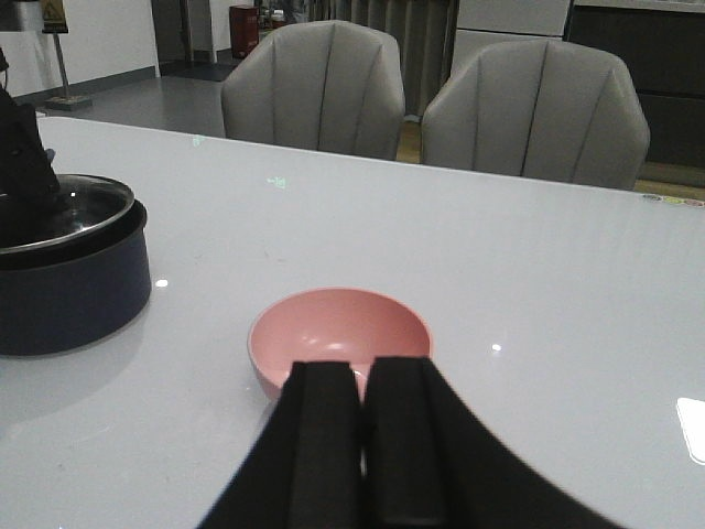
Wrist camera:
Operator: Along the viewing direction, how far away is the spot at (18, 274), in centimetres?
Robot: 40.4 centimetres
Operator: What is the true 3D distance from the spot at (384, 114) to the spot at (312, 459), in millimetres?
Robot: 1179 millimetres
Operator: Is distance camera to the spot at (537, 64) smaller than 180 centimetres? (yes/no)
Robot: Yes
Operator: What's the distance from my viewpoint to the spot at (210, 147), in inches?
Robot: 38.2 inches
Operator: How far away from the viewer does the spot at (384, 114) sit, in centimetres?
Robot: 121.0 centimetres
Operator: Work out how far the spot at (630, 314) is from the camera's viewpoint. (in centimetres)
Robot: 53.3 centimetres
